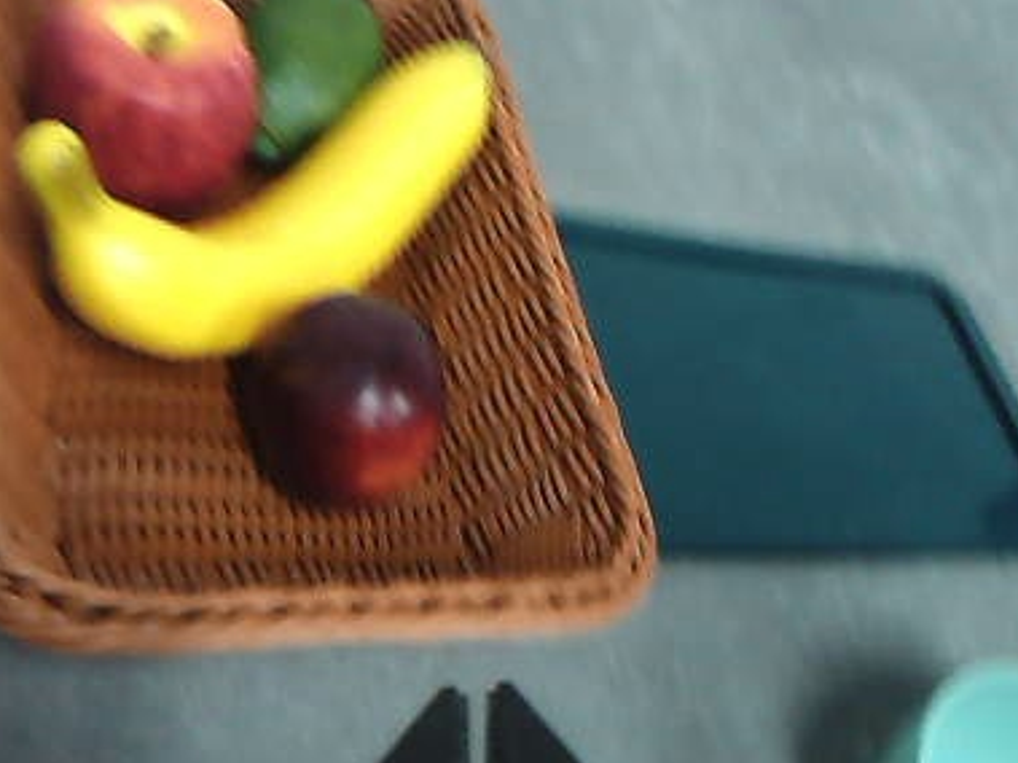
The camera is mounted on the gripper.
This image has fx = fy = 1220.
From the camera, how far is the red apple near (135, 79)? ~35.7 cm
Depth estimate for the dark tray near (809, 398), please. ~52.5 cm
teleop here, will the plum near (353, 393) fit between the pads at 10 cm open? yes
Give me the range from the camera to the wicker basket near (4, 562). ~27.2 cm
